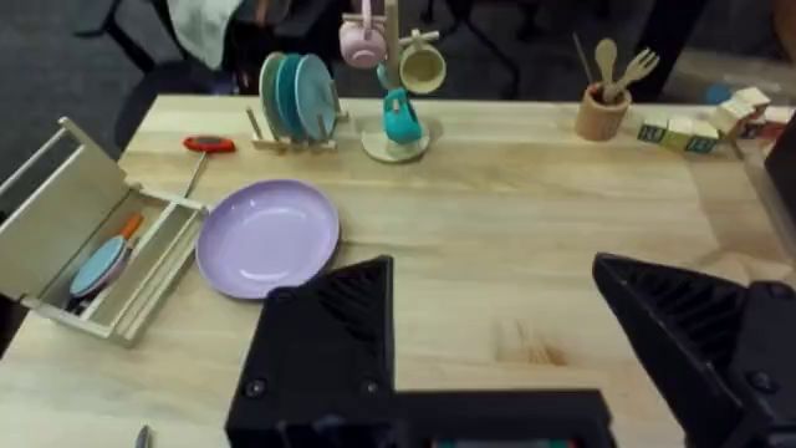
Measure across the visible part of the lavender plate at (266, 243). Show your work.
True span: about 17.2 cm
Edge pixels: (198, 263), (336, 211)
Span in pixels = sqrt((336 - 198)^2 + (263 - 211)^2) = 147 px
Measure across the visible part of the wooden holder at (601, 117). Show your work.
True span: about 5.7 cm
Edge pixels: (581, 106), (622, 120)
Span in pixels = sqrt((622 - 581)^2 + (120 - 106)^2) = 43 px
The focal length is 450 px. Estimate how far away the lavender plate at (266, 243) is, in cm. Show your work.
Distance = focal length * true span / span in pixels = 450 * 17.2 / 147 = 52.7 cm
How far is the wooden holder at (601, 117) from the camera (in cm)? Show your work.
Distance = focal length * true span / span in pixels = 450 * 5.7 / 43 = 59.7 cm
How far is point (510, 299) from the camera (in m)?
0.508
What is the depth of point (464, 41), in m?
2.243
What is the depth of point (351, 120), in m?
0.702
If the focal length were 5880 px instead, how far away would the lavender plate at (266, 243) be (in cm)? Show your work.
Distance = focal length * true span / span in pixels = 5880 * 17.2 / 147 = 688.0 cm
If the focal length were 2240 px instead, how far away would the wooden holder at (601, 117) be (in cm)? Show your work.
Distance = focal length * true span / span in pixels = 2240 * 5.7 / 43 = 296.9 cm
